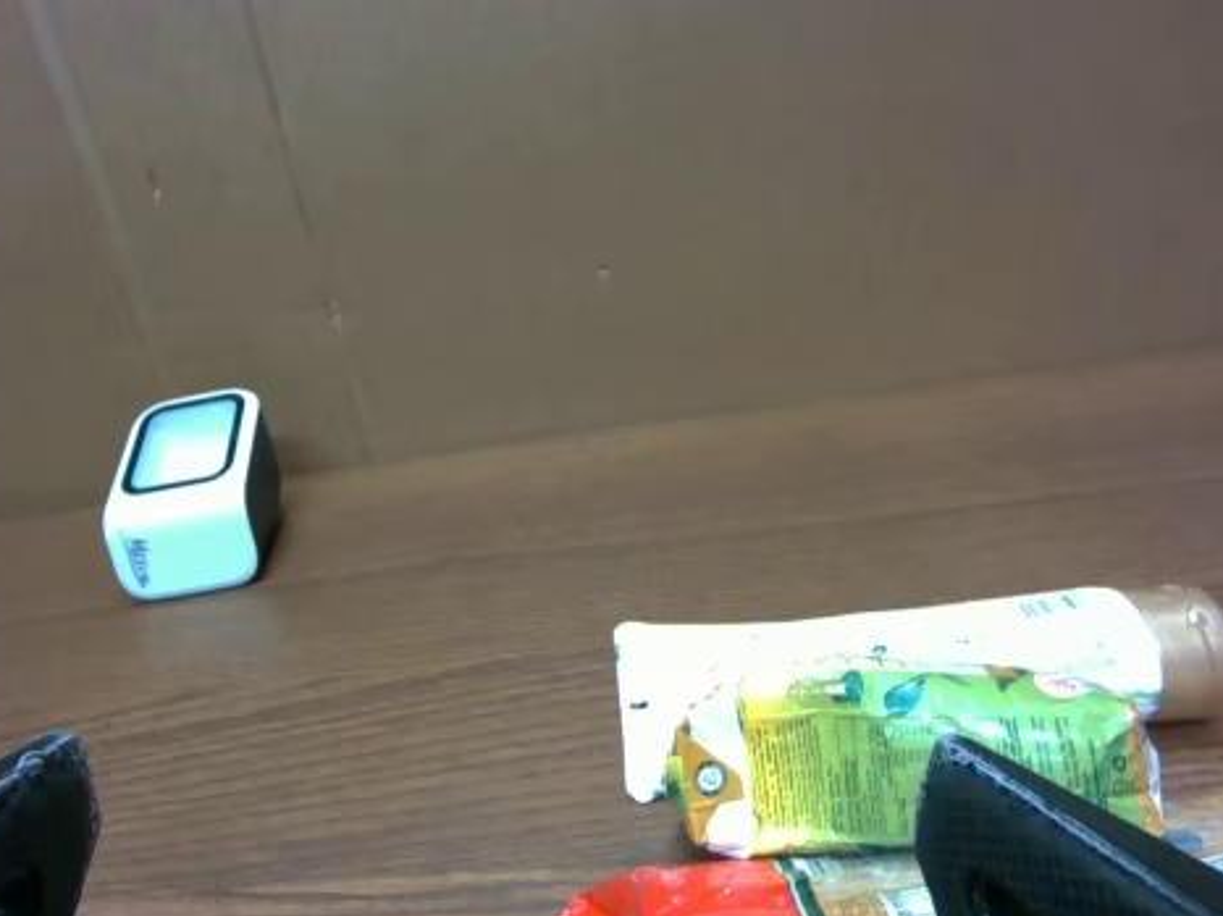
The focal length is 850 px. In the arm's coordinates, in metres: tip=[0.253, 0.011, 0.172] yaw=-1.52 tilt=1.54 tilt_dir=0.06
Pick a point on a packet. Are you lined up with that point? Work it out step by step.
Packet: pixel (799, 762)
Going straight down, the gripper lands: below the image
Error right in the image ≈ 0.067 m
Error up in the image ≈ 0.126 m
Image right, in the arm's axes = (cos(yaw), sin(yaw)) = (cos(-1.52), sin(-1.52)) = (0.051, -0.999)
Image up, in the arm's axes = (-sin(yaw), cos(yaw)) = (0.999, 0.051)
Move = error right × image right + error up × image up = 0.067 × (0.051, -0.999) + 0.126 × (0.999, 0.051) = (0.129, -0.061) m
New position = tip + move = (0.253, 0.011) + (0.129, -0.061) = (0.382, -0.050) m
Length of the move = √(0.129² + (-0.061)²) = 0.143 m
Lined up (within 0.02 m)? 0.143 ≥ 0.02, so no
